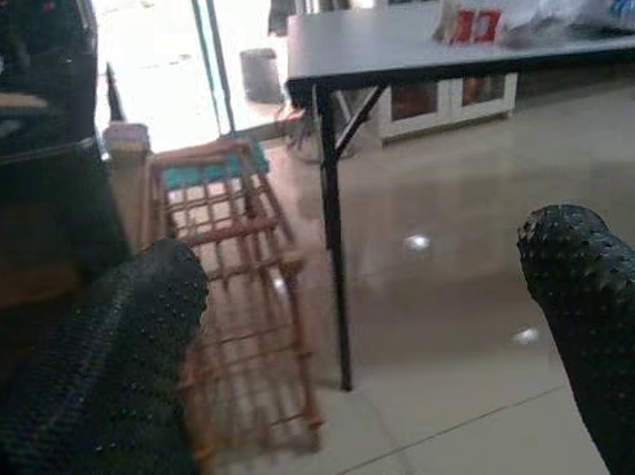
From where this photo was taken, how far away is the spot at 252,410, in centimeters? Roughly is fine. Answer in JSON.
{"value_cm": 103}
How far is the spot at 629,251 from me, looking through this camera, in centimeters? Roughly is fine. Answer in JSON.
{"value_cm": 8}
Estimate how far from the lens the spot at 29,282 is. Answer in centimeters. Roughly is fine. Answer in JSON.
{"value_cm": 79}
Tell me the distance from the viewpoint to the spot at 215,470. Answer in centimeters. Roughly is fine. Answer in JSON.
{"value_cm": 91}
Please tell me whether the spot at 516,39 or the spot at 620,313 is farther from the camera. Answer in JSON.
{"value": "spot at 516,39"}
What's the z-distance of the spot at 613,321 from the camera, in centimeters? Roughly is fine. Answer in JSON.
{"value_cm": 7}
